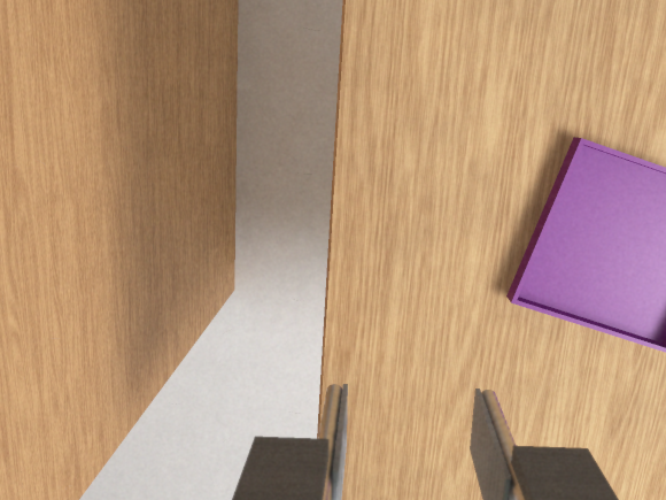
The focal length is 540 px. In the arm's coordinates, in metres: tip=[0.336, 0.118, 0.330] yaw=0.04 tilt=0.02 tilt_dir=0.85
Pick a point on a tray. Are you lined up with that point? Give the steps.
Tray: at (625, 246)
Spot straight below the gripper: (383, 208)
Gap right in the image: about 0.177 m
Gap up in the image: about -0.022 m
Image right, in the arm's axes = (cos(yaw), sin(yaw)) = (cos(0.04), sin(0.04)) = (0.999, 0.040)
Image up, in the arm's axes = (-sin(yaw), cos(yaw)) = (-0.040, 0.999)
Move = gap right * image right + gap up * image up = 0.177 * (0.999, 0.040) + (-0.022) * (-0.040, 0.999) = (0.178, -0.015) m
Target = tip + move = (0.336, 0.118) + (0.178, -0.015) = (0.514, 0.103) m
Length of the move = sqrt(0.178^2 + (-0.015)^2) = 0.179 m
Lined up (within 0.02 m)? 0.179 >= 0.02, so no
